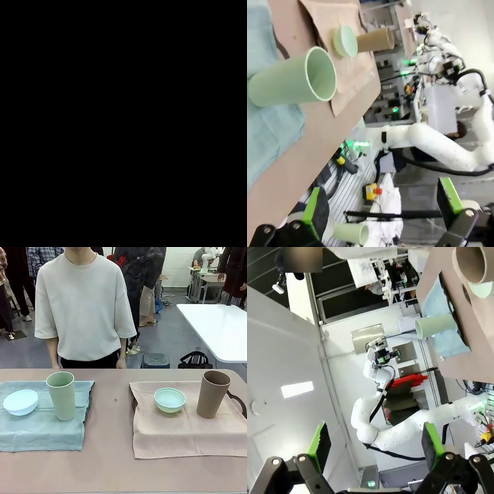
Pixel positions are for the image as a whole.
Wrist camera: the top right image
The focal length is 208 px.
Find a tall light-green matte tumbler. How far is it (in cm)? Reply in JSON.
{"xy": [293, 79], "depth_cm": 29.0}
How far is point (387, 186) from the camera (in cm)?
126.3
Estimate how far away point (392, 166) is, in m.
2.47
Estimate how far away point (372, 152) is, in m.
1.04
